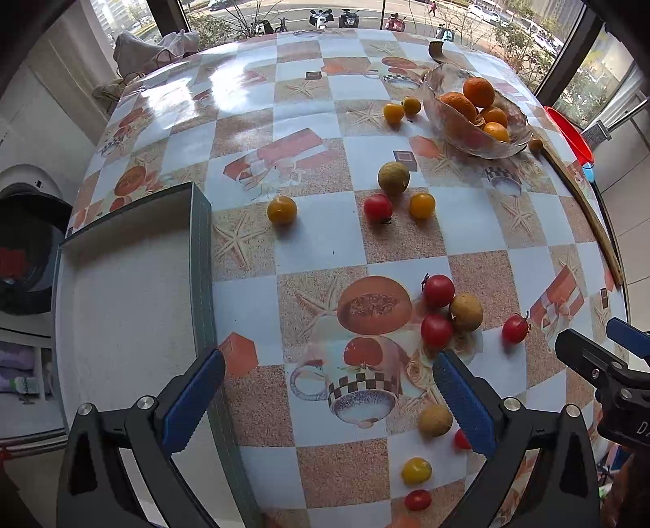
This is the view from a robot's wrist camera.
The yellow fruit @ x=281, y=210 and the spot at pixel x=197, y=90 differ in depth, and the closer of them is the yellow fruit @ x=281, y=210.
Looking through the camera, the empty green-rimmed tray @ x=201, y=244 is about 17.1cm away.
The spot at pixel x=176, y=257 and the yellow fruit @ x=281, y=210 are 9.9cm apart.
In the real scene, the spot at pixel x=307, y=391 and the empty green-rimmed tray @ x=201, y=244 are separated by 13.3cm, point to point.
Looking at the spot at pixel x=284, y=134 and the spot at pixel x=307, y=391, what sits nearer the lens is the spot at pixel x=307, y=391.
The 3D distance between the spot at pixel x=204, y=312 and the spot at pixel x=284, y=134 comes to 17.9cm.
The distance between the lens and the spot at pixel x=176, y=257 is 18.4cm.
